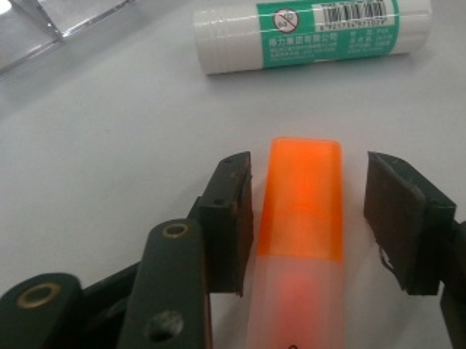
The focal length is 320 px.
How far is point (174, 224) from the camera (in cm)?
6.9
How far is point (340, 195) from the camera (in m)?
0.10
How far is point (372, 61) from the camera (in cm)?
14.4
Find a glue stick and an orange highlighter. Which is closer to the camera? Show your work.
Glue stick: at (277, 34), depth ≈ 12.2 cm
Orange highlighter: at (296, 317), depth ≈ 7.8 cm
Comparison: 7.8 < 12.2
Closer to the camera: orange highlighter
